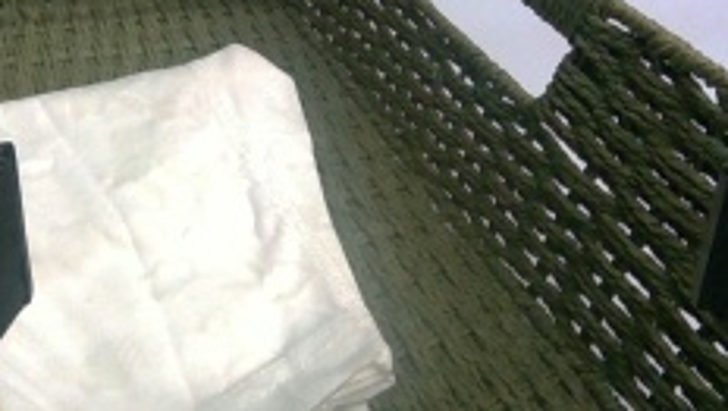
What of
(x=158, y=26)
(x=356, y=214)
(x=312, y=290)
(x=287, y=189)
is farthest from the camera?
(x=158, y=26)

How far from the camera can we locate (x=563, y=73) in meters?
0.227

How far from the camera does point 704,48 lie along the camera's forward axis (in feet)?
1.561

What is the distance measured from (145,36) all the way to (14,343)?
0.202 metres

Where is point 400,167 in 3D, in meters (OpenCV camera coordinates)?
(0.016, -0.017, 0.310)

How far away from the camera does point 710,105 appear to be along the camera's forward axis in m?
0.188

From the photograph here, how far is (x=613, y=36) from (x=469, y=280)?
0.353 feet

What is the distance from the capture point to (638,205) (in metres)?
0.215

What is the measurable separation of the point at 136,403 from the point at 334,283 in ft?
0.212

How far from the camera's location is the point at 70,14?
339mm

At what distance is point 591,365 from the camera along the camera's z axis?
0.810 feet

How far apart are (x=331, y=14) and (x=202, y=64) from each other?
103 millimetres

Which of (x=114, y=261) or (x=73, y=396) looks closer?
(x=73, y=396)

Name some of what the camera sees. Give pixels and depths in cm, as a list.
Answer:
- folded white cloth (152, 290): 20.3 cm

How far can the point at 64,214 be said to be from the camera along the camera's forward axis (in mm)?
214

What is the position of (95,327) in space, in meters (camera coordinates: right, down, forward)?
(-0.078, 0.035, 0.193)

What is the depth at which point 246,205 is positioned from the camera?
0.732ft
